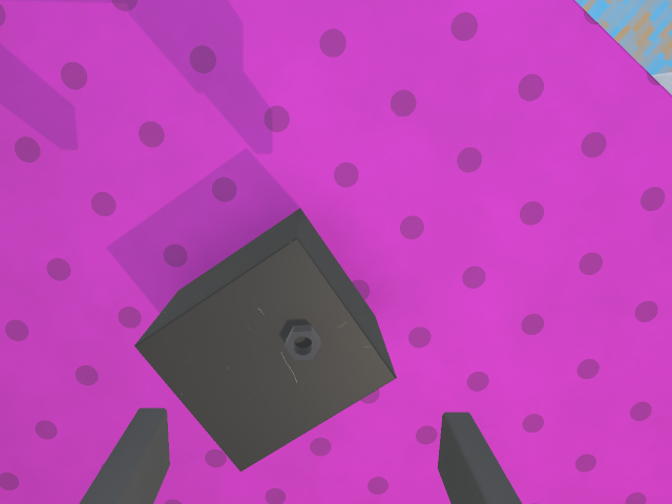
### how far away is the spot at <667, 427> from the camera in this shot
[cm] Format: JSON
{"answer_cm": 39.2}

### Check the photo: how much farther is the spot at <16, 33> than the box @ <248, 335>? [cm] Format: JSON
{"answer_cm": 4.0}

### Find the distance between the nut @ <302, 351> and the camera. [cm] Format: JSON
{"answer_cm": 25.5}

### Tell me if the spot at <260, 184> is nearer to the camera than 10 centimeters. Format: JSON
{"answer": false}

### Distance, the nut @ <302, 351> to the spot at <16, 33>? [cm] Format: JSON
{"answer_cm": 26.6}

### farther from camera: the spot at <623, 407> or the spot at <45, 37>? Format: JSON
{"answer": "spot at <623, 407>"}

